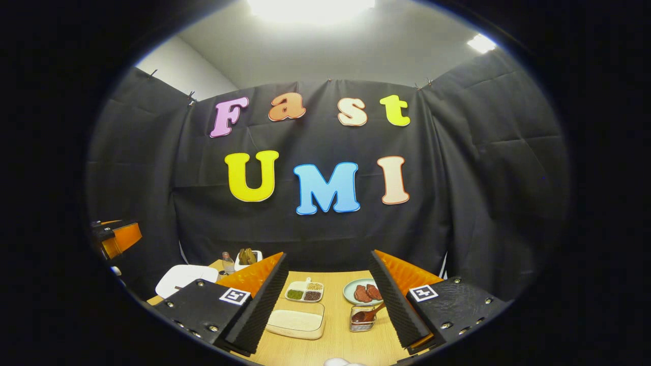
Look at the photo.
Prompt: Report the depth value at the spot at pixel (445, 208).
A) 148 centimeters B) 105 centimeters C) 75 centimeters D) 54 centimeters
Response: C) 75 centimeters

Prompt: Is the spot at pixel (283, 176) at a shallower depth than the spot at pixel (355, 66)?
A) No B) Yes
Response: B) Yes

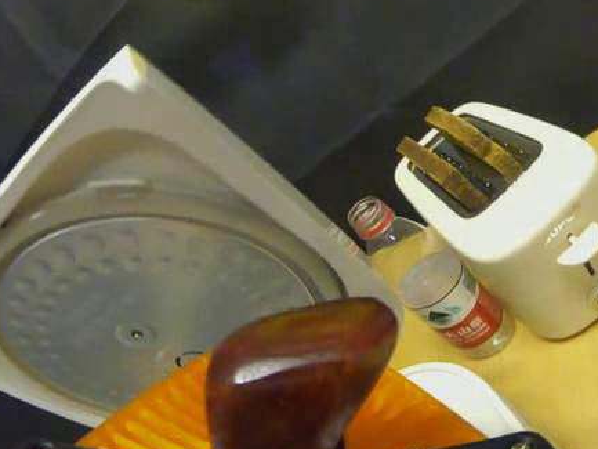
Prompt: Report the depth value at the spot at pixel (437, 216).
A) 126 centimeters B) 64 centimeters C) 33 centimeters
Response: C) 33 centimeters

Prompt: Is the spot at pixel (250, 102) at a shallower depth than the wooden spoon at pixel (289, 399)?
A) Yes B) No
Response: B) No

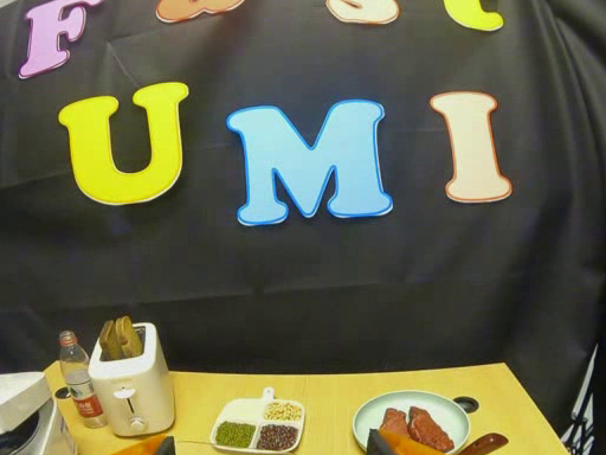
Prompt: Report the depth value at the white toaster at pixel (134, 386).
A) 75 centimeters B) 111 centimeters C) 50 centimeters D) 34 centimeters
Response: C) 50 centimeters

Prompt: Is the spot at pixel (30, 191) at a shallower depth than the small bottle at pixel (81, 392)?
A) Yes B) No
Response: B) No

